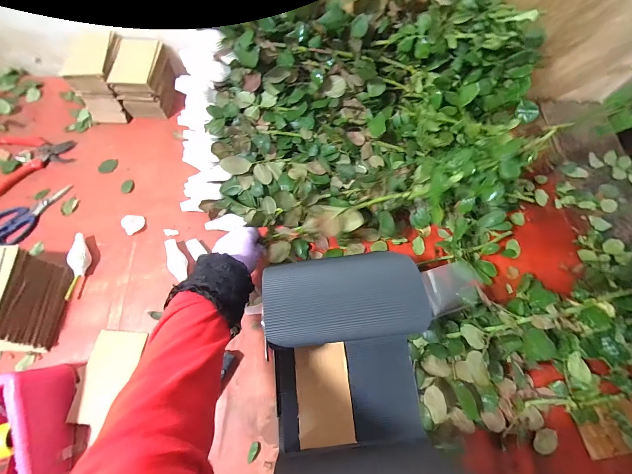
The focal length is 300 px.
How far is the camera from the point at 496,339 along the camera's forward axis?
51.2 cm

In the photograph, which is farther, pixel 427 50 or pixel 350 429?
pixel 427 50

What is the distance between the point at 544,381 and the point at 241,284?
21.48 inches

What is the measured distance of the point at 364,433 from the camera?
440 mm

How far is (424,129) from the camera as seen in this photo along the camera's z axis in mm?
609

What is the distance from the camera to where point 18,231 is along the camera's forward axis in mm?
569

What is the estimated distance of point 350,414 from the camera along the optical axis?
443 mm

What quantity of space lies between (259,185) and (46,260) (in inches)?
15.18

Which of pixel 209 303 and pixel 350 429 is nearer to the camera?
pixel 209 303

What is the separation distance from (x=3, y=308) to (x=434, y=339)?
0.66 m

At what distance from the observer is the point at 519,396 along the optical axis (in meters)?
0.48

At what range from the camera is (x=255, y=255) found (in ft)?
1.60

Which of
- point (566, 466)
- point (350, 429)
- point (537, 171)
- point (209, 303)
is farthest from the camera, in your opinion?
point (537, 171)

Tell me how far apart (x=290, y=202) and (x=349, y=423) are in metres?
0.35

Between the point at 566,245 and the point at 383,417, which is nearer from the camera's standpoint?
the point at 383,417

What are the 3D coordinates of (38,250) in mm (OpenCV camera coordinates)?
(-523, 26, 564)

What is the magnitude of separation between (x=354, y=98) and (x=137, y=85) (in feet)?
1.47

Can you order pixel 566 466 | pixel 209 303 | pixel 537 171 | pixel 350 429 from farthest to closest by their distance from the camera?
pixel 537 171 > pixel 566 466 > pixel 350 429 > pixel 209 303

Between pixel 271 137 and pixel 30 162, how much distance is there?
52.7cm

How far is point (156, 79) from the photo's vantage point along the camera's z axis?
0.65m

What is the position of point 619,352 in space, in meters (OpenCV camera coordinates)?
(0.512, 0.195, 0.504)

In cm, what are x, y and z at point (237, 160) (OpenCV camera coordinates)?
(-14.9, -14.5, 56.8)

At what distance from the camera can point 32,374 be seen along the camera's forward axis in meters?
0.42
